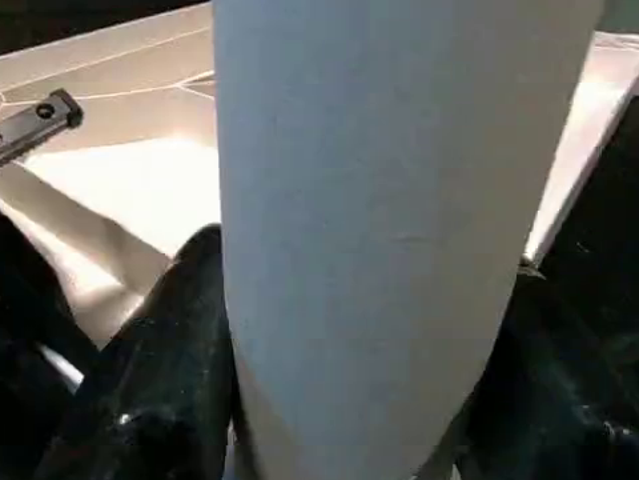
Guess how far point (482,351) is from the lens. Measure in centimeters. 6.9 cm
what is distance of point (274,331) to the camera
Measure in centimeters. 6.2 cm
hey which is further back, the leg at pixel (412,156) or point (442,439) point (442,439)
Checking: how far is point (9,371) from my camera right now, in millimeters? 174 mm
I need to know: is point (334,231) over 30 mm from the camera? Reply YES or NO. YES
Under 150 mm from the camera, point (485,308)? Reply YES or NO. YES
